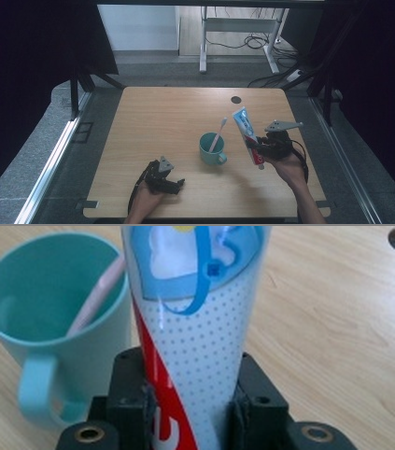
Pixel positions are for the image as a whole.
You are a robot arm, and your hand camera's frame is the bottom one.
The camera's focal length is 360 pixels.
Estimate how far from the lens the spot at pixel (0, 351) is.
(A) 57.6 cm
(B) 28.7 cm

(B) 28.7 cm

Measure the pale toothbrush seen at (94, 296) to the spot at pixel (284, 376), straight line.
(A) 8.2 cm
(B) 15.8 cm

(B) 15.8 cm

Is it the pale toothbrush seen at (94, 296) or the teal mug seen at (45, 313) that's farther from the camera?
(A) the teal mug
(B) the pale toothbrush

(A) the teal mug

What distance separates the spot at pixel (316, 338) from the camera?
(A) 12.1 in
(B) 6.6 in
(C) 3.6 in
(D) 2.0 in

(A) 12.1 in

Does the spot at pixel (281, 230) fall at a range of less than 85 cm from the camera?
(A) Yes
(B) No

(A) Yes

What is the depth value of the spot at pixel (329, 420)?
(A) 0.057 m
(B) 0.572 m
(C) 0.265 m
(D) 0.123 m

(C) 0.265 m

